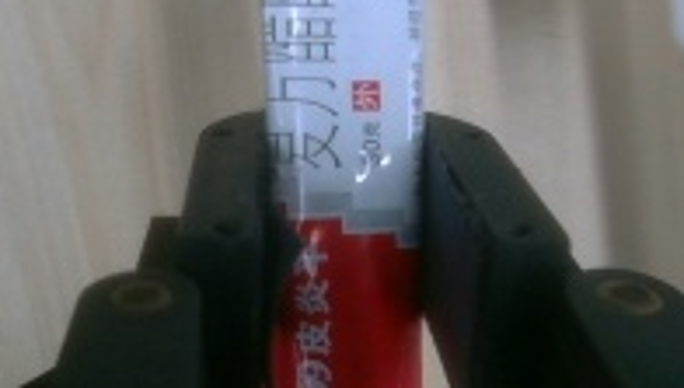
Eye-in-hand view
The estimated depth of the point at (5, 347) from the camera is 7.6in.
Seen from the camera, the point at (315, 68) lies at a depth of 3.1in.
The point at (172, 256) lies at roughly 3.0in from the camera.
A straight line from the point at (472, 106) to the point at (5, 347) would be 5.3in long.
